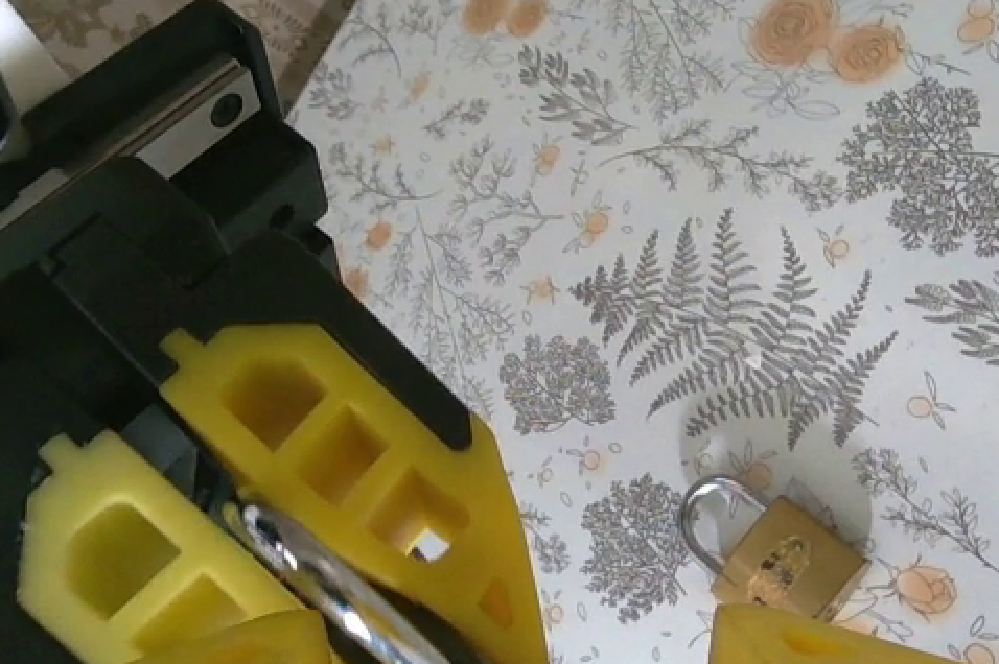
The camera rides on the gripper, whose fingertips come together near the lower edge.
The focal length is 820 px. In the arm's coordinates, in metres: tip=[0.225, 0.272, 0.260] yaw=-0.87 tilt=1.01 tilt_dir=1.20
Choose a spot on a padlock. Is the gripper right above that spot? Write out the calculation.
Padlock: at (788, 564)
Going straight down, the gripper lands at: (954, 656)
Error right in the image ≈ -0.045 m
Error up in the image ≈ 0.033 m
Image right, in the arm's axes = (cos(yaw), sin(yaw)) = (cos(-0.87), sin(-0.87)) = (0.645, -0.764)
Image up, in the arm's axes = (-sin(yaw), cos(yaw)) = (0.764, 0.645)
Move = error right × image right + error up × image up = -0.045 × (0.645, -0.764) + 0.033 × (0.764, 0.645) = (-0.004, 0.056) m
Target = tip + move = (0.225, 0.272) + (-0.004, 0.056) = (0.221, 0.328) m
Length of the move = √((-0.004)² + 0.056²) = 0.056 m
Lined up (within 0.02 m)? 0.056 ≥ 0.02, so no
